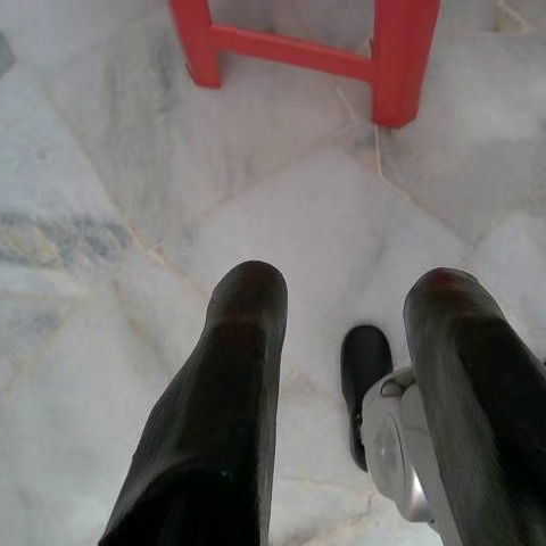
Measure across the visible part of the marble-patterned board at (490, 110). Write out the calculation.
Actual size ≈ 30.5 cm
Edge pixels: (419, 205), (543, 42)
Apparent size = sqrt((543 - 419)^2 + (205 - 42)^2) = 205 px
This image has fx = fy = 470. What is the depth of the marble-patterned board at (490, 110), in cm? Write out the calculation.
Depth = focal length * actual size / apparent size = 470 * 30.5 / 205 = 69.9 cm
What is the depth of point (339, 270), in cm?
65.9
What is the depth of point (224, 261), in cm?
66.6
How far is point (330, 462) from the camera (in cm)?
64.1
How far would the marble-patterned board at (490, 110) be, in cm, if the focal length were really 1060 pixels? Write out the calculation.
Depth = focal length * actual size / apparent size = 1060 * 30.5 / 205 = 157.7 cm
